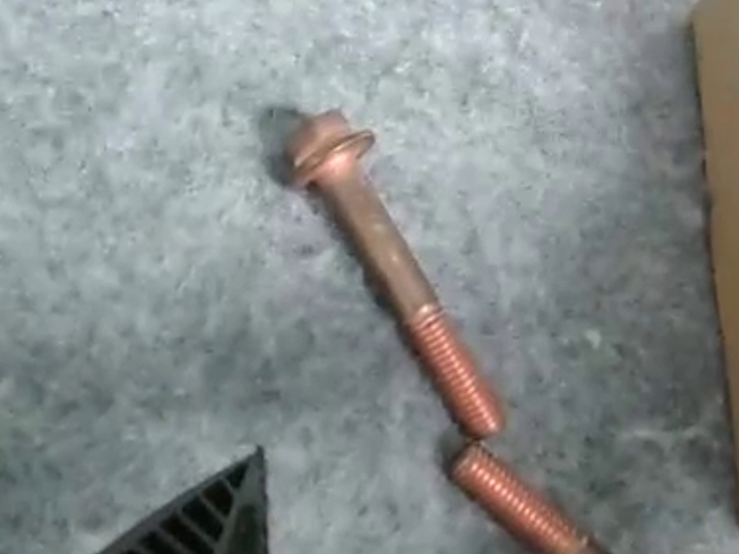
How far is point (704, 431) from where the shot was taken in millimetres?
214

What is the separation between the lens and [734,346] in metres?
0.222

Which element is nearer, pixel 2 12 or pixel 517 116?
pixel 2 12

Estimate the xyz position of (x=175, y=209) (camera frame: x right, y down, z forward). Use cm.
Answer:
(-4.1, -1.4, 18.9)

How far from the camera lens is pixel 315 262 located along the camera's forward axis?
0.196m

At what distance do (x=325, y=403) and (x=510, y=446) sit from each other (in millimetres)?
43

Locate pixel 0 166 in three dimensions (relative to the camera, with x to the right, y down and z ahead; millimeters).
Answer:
(-75, -23, 179)

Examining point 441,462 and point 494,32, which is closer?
point 441,462

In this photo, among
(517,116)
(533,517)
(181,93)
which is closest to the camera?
(533,517)

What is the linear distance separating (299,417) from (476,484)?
3.9cm

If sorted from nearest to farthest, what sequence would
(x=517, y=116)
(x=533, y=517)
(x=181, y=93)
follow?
(x=533, y=517)
(x=181, y=93)
(x=517, y=116)

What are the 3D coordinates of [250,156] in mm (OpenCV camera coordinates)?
(-27, -27, 201)

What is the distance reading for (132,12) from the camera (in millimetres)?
206

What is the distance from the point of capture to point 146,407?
0.169 metres

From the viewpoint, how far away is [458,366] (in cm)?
18.8

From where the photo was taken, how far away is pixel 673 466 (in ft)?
0.677

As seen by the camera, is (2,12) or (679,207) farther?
(679,207)

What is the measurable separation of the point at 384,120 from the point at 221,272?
0.197 ft

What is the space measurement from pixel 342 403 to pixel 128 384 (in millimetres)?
44

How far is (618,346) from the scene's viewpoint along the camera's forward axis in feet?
0.706

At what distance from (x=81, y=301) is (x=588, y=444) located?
11.5cm

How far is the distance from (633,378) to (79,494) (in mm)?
129

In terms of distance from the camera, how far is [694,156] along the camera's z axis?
25.1cm
